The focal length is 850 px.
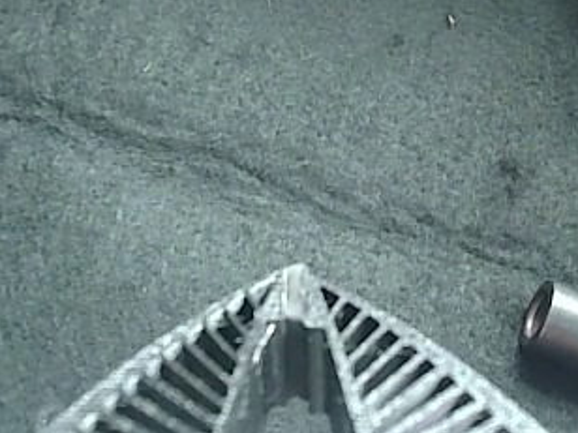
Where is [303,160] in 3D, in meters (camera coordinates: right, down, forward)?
(0.004, -0.014, 0.214)

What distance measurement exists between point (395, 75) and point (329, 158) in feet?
0.116

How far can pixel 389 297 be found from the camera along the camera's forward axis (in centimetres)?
20.3

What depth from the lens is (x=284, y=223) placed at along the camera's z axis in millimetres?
206

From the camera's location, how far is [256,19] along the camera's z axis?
231mm

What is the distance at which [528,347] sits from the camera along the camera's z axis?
202 mm

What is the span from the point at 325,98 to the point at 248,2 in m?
0.036

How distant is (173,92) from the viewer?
215mm

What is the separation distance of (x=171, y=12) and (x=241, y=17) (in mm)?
18

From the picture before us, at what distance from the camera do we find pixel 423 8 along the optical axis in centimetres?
24.7

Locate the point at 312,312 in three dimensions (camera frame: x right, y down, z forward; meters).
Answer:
(0.004, 0.014, 0.127)

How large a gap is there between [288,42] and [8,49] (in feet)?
0.229

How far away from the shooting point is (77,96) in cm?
20.8

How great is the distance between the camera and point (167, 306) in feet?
0.626

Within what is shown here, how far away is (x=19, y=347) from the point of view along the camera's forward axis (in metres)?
0.181

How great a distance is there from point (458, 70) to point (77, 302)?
122mm

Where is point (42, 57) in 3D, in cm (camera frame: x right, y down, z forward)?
(-5.9, -3.9, 21.1)
